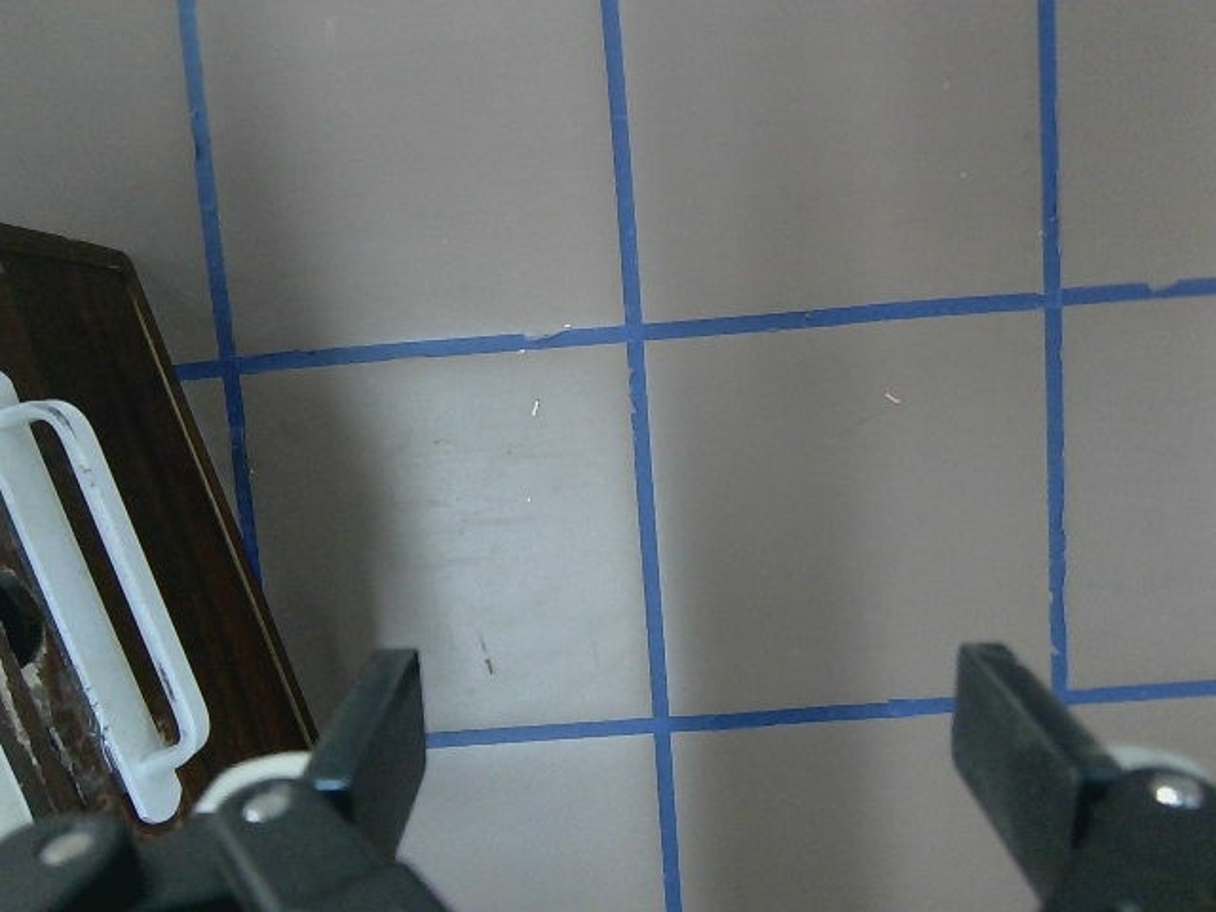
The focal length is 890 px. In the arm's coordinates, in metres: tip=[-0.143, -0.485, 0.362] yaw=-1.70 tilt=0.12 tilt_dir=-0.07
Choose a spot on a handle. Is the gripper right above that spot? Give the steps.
Handle: at (145, 764)
Going straight down, the gripper lands at: (662, 463)
Gap right in the image ≈ -0.218 m
Gap up in the image ≈ -0.106 m
Image right, in the arm's axes = (cos(yaw), sin(yaw)) = (cos(-1.70), sin(-1.70)) = (-0.129, -0.992)
Image up, in the arm's axes = (-sin(yaw), cos(yaw)) = (0.992, -0.129)
Move = gap right × image right + gap up × image up = -0.218 × (-0.129, -0.992) + (-0.106) × (0.992, -0.129) = (-0.077, 0.230) m
Goal = tip + move = (-0.143, -0.485) + (-0.077, 0.230) = (-0.220, -0.255) m
Distance to move = √((-0.077)² + 0.230²) = 0.243 m
Lined up (within 0.02 m)? 0.243 ≥ 0.02, so no
